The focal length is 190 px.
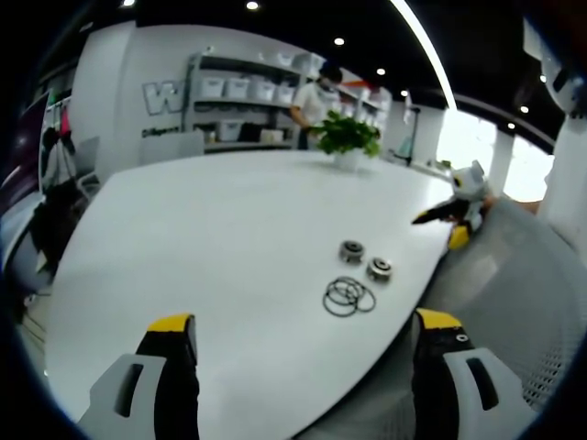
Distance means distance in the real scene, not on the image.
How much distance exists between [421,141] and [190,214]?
17.498 feet

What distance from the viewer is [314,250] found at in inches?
12.43

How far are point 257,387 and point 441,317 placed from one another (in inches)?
6.00

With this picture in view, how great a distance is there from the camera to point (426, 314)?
86 mm

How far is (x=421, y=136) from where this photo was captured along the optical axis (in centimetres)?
391.2

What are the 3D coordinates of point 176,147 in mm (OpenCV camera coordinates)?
(-784, -496, 990)

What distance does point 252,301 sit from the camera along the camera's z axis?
0.695 feet

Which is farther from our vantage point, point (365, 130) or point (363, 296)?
point (365, 130)

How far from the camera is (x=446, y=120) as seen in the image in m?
3.278

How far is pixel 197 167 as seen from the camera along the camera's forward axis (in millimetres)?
748

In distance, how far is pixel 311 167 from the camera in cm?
91.0

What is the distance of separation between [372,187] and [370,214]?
0.309 meters

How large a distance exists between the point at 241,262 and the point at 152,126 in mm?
2588

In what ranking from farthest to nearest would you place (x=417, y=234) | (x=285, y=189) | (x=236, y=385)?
(x=285, y=189), (x=417, y=234), (x=236, y=385)

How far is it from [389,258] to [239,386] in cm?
29.8

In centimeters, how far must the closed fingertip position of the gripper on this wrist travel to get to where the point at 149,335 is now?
9.4

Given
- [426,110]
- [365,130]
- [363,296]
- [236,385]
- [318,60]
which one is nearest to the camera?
[236,385]

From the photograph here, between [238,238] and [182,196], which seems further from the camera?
[182,196]

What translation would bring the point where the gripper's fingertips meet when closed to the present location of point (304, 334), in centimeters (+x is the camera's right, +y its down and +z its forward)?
(0.2, 5.5, 6.5)

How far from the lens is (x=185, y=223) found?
34.1 cm

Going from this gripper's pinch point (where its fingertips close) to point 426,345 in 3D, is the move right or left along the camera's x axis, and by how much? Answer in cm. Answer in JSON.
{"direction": "right", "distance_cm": 5.5}

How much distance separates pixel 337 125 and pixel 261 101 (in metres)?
1.612

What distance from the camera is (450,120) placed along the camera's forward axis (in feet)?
10.441

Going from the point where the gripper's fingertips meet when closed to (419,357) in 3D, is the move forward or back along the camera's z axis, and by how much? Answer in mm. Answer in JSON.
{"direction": "back", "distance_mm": 51}

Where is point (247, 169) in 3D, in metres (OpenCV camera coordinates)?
(-0.218, -0.232, 0.765)

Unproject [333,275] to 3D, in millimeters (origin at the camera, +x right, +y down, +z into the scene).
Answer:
(48, 72, 268)

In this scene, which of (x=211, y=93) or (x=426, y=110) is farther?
(x=426, y=110)
